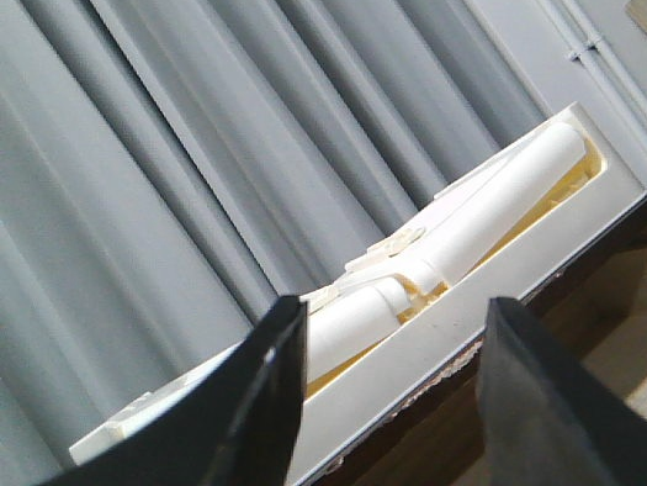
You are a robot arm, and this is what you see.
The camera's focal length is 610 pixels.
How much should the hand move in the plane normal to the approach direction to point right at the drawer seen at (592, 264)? 11.3 cm to the right / 9.9 cm down
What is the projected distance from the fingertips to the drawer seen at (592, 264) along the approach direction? 20.0 cm
